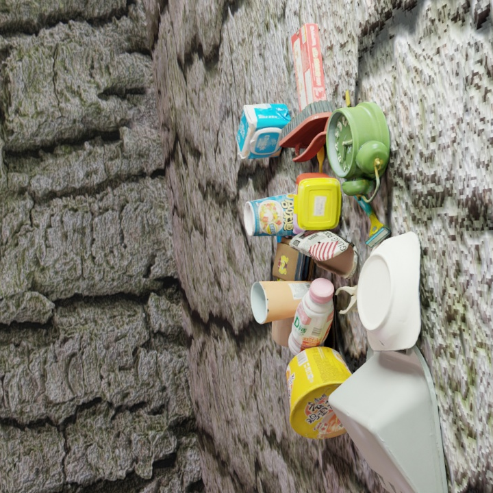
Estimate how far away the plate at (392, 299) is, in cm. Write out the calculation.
Edges: (391, 237), (392, 351)
Actual span ≈ 16.2 cm
Span in the image = √((392 − 391)² + (351 − 237)²) = 114 px
Focal length ≈ 630 px
Depth = focal length × actual span ÷ span in the image = 630 × 16.2 ÷ 114 = 89.5 cm
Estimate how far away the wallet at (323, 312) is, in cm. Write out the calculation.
Edges: (321, 278), (321, 345)
Actual span ≈ 12.9 cm
Span in the image = 345 − 278 = 67 px
Depth = focal length × actual span ÷ span in the image = 630 × 12.9 ÷ 67 = 121.3 cm
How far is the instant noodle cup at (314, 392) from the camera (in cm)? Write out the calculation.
Edges: (318, 346), (318, 439)
Actual span ≈ 16.4 cm
Span in the image = 439 − 346 = 93 px
Depth = focal length × actual span ÷ span in the image = 630 × 16.4 ÷ 93 = 111.1 cm
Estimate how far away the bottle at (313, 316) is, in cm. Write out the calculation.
Edges: (316, 278), (296, 354)
Actual span ≈ 14.0 cm
Span in the image = √((316 − 296)² + (354 − 278)²) = 79 px
Depth = focal length × actual span ÷ span in the image = 630 × 14.0 ÷ 79 = 111.6 cm
